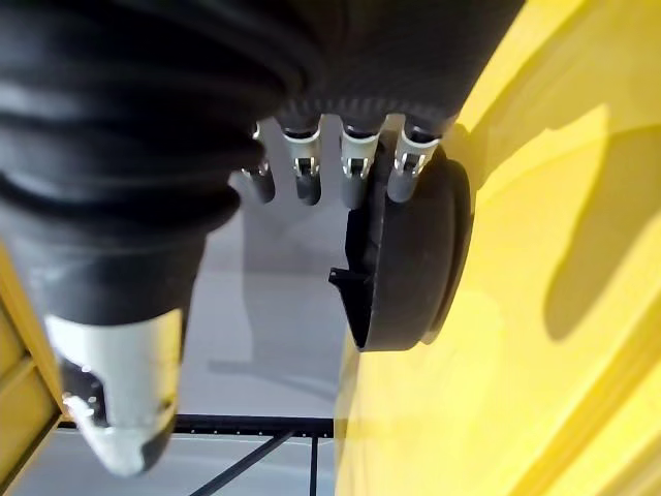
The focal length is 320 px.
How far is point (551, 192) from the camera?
5.33 inches

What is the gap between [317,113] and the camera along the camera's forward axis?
0.304 ft

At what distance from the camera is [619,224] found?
0.339 feet

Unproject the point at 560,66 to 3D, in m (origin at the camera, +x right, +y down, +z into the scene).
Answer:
(0.100, -0.081, 0.133)

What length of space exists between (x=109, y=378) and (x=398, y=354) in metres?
0.299

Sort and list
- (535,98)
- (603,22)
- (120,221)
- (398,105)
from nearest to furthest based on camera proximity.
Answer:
(120,221)
(398,105)
(603,22)
(535,98)

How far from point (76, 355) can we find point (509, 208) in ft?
0.587

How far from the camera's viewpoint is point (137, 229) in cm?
5.3

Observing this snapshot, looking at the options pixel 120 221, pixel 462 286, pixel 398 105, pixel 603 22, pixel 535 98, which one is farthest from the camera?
pixel 462 286

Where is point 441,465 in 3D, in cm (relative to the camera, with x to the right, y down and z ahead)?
(8.2, 13.1, 21.2)

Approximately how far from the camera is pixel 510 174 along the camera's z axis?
163 millimetres

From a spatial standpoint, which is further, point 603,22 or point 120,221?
point 603,22

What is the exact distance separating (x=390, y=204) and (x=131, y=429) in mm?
136

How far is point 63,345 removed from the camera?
0.205 ft

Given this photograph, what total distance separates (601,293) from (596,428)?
4.8cm

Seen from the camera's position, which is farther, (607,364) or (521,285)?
(521,285)

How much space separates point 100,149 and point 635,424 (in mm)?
159

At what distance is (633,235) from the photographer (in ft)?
0.321

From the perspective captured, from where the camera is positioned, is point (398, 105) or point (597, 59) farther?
point (597, 59)

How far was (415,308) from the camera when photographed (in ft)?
0.606

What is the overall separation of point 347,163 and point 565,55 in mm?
96

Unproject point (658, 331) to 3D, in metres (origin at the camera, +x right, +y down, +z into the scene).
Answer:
(0.099, 0.019, 0.092)

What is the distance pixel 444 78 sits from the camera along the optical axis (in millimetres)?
77
